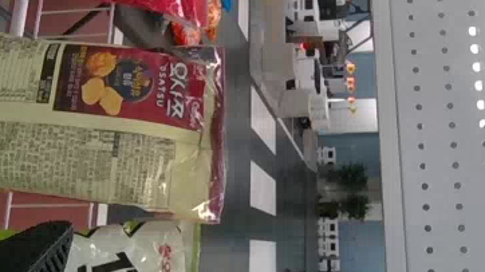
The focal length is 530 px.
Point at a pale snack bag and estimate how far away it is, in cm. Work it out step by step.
Location: (109, 123)
Endpoints: (69, 196), (77, 44)
Size in the image = sqrt((77 - 69)^2 + (196 - 44)^2) = 152 px
Real size ≈ 12.1 cm
Distance from the camera = focal length * real size / size in the image = 530 * 12.1 / 152 = 42.2 cm
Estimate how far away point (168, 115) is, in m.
0.43
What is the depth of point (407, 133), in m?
0.42
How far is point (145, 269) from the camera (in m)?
0.41
